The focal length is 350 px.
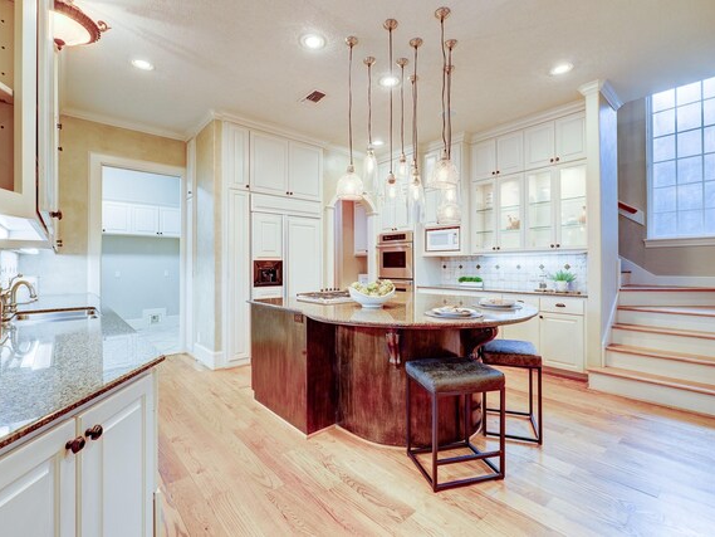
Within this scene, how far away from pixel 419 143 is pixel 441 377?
12.8ft

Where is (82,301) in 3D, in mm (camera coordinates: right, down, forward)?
(-2266, 269, 2848)

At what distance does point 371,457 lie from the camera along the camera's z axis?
6.86 ft

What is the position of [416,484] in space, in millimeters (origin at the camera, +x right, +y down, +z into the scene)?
(309, 1134, 1826)

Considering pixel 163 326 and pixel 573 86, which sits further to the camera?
pixel 163 326

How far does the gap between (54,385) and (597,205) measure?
401cm

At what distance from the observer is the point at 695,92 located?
4263 millimetres

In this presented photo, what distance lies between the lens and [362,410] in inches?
90.7

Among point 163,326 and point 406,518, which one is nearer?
point 406,518

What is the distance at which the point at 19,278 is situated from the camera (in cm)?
232

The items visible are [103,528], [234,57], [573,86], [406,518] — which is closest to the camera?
[103,528]

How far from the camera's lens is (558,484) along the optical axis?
5.94ft

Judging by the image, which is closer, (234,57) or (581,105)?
(234,57)

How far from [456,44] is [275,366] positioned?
9.17 feet

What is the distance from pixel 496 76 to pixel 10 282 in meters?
3.99

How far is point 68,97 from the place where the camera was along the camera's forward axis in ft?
11.1

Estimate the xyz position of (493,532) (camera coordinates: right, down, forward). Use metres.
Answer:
(0.58, 1.14, 1.50)

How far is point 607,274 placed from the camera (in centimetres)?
343

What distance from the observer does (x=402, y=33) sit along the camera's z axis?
2.49 metres

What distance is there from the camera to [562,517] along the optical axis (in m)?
1.58

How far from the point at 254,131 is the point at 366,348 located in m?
3.04

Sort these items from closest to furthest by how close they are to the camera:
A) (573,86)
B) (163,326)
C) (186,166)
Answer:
(573,86) → (186,166) → (163,326)

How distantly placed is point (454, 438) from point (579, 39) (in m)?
3.00
